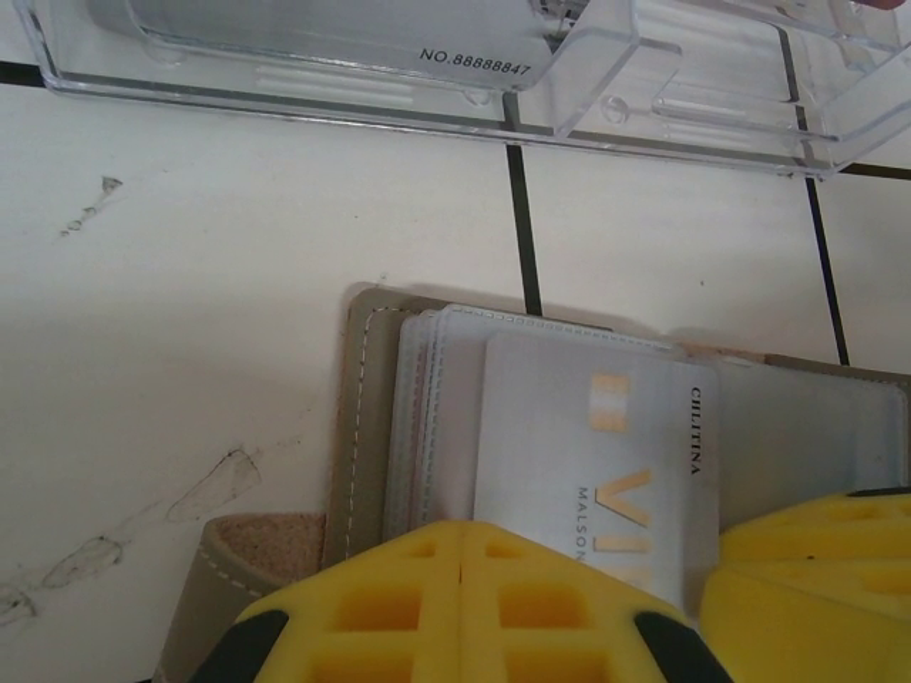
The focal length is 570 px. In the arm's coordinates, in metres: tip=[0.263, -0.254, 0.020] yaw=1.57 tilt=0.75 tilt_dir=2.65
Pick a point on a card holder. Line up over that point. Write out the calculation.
Card holder: at (365, 413)
Spot straight below the gripper: (431, 538)
Offset right in the image: about -0.015 m
Offset up in the image: about 0.022 m
Image right, in the arm's axes = (cos(yaw), sin(yaw)) = (cos(1.57), sin(1.57)) = (0.001, 1.000)
Image up, in the arm's axes = (-sin(yaw), cos(yaw)) = (-1.000, 0.001)
Move = offset right * image right + offset up * image up = -0.015 * (0.001, 1.000) + 0.022 * (-1.000, 0.001) = (-0.022, -0.015) m
Goal = tip + move = (0.263, -0.254) + (-0.022, -0.015) = (0.241, -0.269) m
Distance to move = sqrt((-0.022)^2 + (-0.015)^2) = 0.027 m
Already lined up (within 0.02 m)? 0.027 >= 0.02, so no
